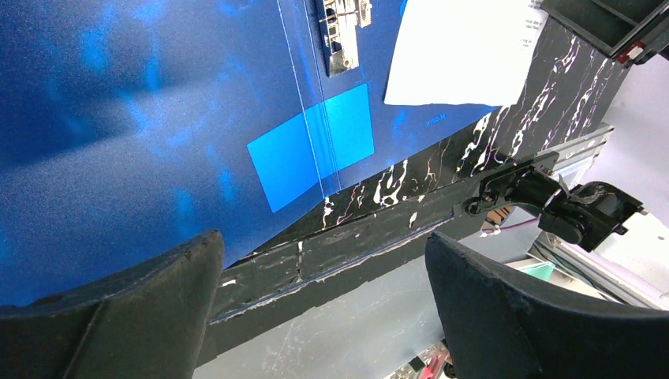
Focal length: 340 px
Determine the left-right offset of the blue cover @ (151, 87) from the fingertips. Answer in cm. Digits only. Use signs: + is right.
-10.0
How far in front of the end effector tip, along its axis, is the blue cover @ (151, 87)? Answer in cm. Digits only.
9.1
